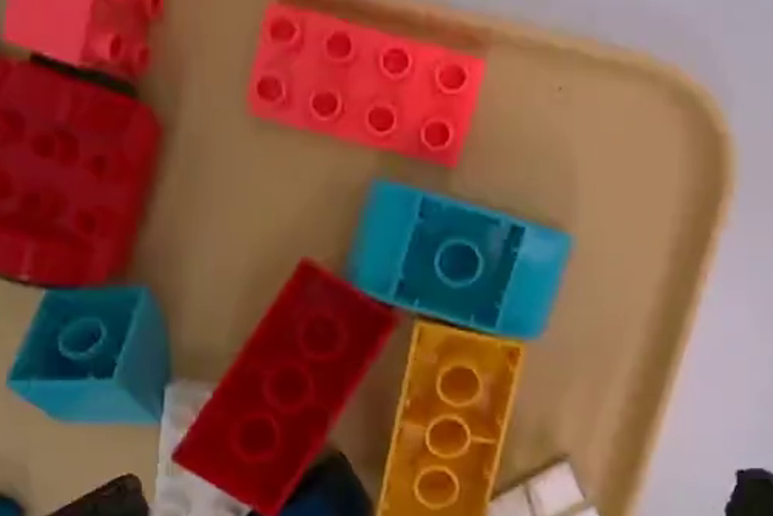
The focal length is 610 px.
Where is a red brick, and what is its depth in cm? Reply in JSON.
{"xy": [367, 84], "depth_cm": 17.4}
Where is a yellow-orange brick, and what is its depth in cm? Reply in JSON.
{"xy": [451, 433], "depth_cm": 17.9}
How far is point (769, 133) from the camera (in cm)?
18.4
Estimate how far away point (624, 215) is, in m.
0.187
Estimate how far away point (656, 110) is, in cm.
18.2
